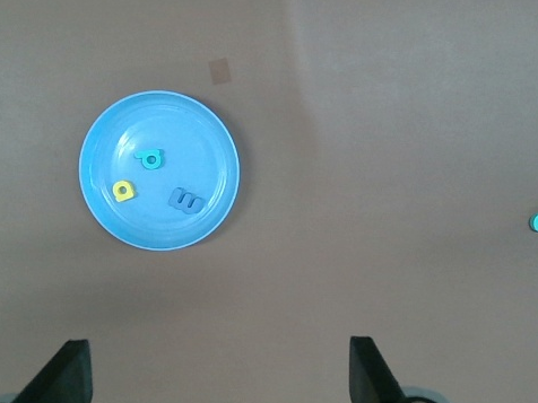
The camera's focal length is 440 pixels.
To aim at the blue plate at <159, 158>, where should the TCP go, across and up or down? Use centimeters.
left: 10.4 cm, then up: 5.6 cm
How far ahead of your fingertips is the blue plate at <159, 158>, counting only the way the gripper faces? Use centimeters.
about 39.6 cm
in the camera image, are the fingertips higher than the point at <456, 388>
yes
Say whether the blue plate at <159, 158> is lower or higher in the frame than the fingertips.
higher
